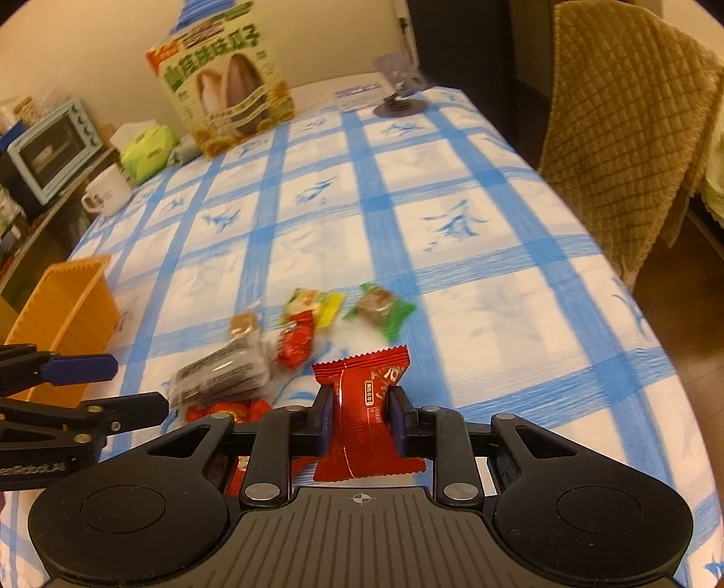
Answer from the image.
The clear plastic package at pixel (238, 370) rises 1.0 in from the table.
